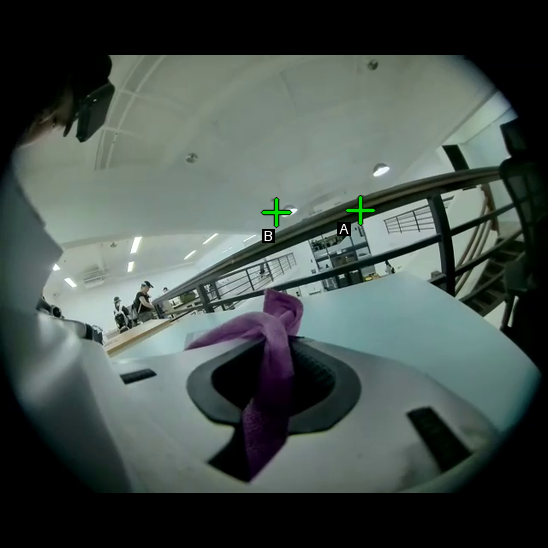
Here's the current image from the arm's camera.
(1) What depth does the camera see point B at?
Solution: About 5.76 m
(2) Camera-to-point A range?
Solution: About 0.38 m
